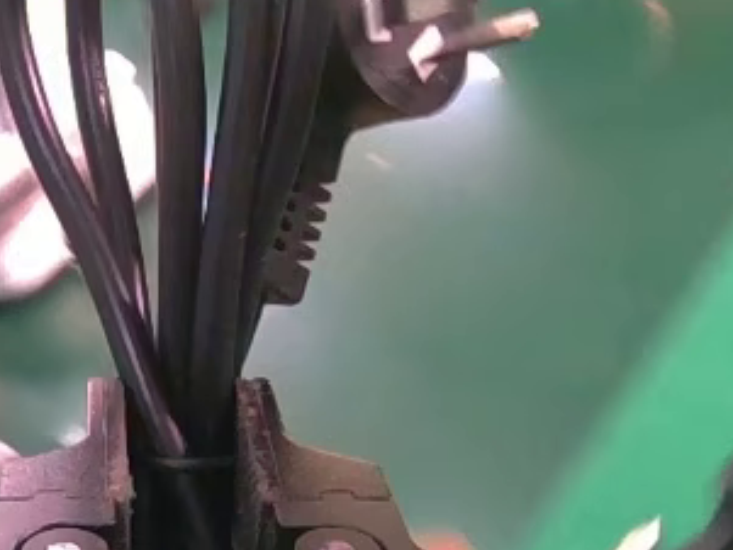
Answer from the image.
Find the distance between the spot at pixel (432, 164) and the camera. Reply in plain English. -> Looking through the camera, the spot at pixel (432, 164) is about 2.44m away.
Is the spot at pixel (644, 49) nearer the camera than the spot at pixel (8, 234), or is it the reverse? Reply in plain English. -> The nearer to the camera, of the spot at pixel (644, 49) and the spot at pixel (8, 234), is the spot at pixel (8, 234).
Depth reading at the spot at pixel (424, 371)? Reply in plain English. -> Looking through the camera, the spot at pixel (424, 371) is about 1.93m away.
